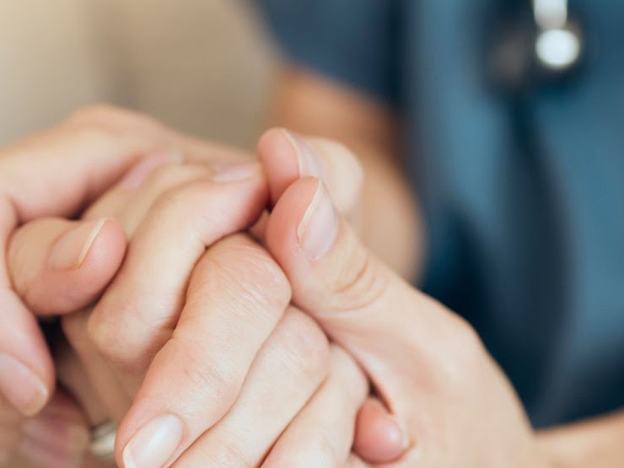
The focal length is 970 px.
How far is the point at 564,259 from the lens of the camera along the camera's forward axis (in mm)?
468

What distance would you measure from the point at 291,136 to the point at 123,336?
0.26 feet

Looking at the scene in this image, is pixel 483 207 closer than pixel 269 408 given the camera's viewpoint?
No

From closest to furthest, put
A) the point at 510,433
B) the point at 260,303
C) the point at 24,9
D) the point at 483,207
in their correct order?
the point at 260,303
the point at 510,433
the point at 483,207
the point at 24,9

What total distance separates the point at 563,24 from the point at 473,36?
0.16ft

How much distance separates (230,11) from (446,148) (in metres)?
0.35

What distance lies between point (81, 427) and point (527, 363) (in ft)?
0.84

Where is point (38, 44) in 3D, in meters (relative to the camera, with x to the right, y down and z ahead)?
(-0.19, -0.13, 0.69)

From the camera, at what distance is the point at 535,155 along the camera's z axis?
0.50 m

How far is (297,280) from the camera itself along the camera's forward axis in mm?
269

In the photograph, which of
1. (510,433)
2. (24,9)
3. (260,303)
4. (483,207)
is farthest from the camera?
(24,9)

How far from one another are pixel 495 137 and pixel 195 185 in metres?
0.25

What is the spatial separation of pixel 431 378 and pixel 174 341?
0.28 feet

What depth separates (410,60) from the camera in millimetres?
521

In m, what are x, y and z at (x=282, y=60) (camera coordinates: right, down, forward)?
(-0.02, -0.10, 0.59)

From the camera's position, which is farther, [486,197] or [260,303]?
[486,197]

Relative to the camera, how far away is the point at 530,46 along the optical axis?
0.47 metres

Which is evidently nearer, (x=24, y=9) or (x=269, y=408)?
(x=269, y=408)

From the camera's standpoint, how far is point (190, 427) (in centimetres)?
24

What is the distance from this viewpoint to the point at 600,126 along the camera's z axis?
0.49m

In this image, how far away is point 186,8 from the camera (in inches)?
30.7

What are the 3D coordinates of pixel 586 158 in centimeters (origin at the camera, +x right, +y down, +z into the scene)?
(14, -4, 49)

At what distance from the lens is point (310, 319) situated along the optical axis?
0.94 ft
